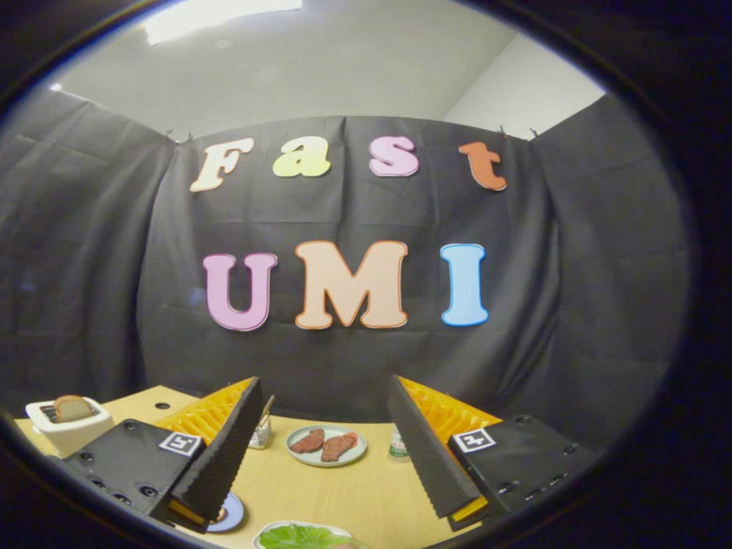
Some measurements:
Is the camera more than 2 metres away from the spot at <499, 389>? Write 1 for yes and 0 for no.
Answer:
0
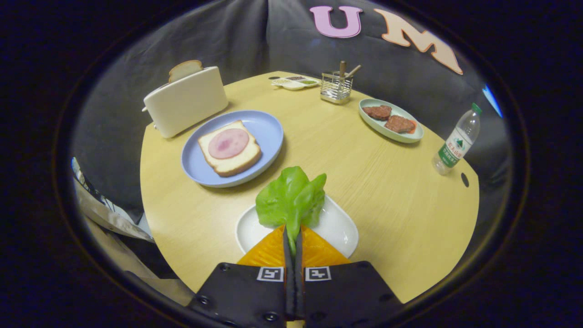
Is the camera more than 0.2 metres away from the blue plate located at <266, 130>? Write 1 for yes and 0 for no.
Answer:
1
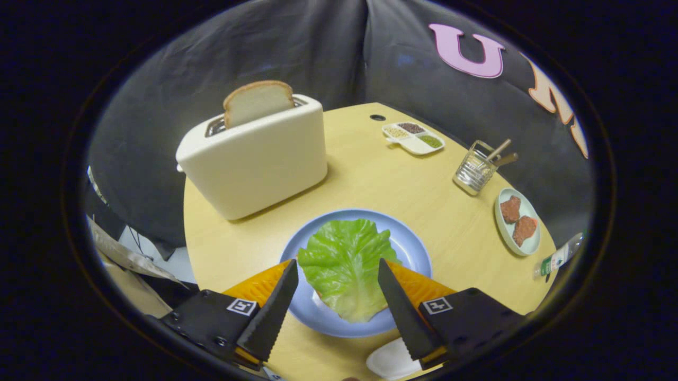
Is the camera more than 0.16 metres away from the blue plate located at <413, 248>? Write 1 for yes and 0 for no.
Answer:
1
